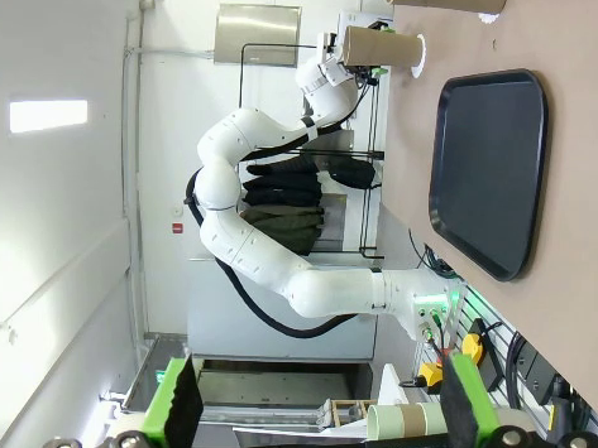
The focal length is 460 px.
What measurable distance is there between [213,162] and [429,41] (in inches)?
21.91

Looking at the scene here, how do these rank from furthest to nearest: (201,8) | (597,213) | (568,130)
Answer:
(201,8) → (568,130) → (597,213)

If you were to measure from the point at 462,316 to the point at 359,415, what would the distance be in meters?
2.789

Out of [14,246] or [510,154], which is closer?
[510,154]

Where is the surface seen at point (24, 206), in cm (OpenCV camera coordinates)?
(-163.3, -12.3, 239.3)

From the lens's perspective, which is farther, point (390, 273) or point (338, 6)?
point (338, 6)

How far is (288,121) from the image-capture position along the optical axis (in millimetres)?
4284

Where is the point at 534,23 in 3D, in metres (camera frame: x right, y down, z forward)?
(0.282, -0.248, 0.469)

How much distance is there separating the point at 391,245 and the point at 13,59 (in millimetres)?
3386

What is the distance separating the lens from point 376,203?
4508mm

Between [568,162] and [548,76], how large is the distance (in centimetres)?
10.9

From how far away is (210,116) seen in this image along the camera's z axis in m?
4.248

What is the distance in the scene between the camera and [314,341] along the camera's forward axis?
4.486 m

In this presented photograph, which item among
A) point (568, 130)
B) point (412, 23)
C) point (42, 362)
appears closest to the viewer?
point (568, 130)

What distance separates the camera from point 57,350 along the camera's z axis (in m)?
2.710

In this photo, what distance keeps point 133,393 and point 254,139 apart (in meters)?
3.673

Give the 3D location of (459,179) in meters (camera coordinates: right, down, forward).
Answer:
(0.257, -0.073, 0.704)

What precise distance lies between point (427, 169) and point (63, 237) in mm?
2785

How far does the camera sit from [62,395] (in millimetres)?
2806

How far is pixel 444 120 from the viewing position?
29.99 inches

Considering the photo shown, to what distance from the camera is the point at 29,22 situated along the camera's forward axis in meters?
2.220

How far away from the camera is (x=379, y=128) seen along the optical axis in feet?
14.148

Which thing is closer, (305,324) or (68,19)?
(68,19)
